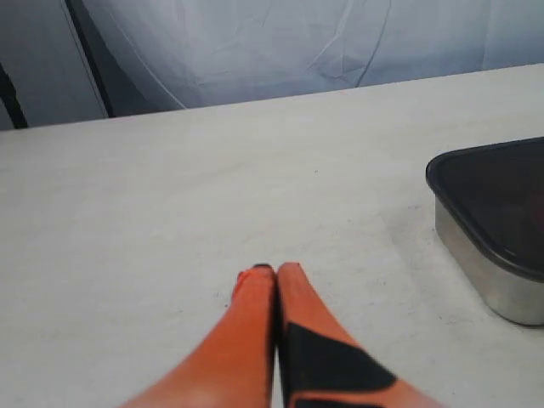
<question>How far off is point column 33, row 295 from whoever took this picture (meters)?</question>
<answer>In this image, the depth of point column 33, row 295 is roughly 0.372 m.</answer>
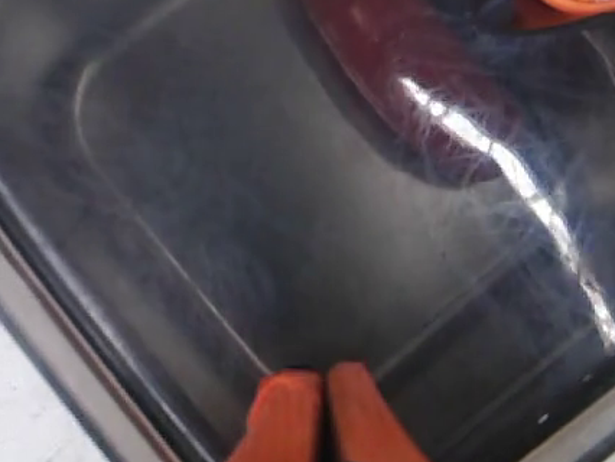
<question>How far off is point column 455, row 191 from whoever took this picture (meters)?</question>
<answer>In this image, the depth of point column 455, row 191 is roughly 0.208 m.</answer>
